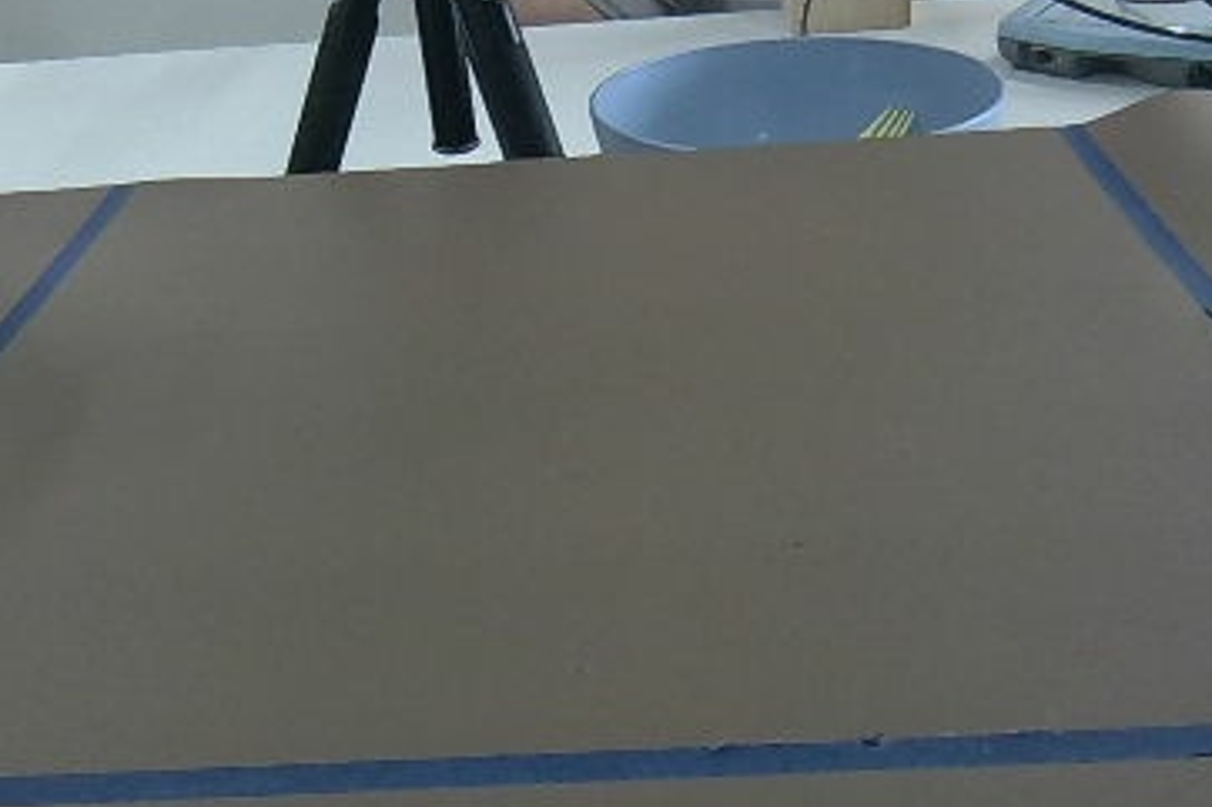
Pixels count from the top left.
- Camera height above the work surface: 20.9cm.
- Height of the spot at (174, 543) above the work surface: 0.0cm.
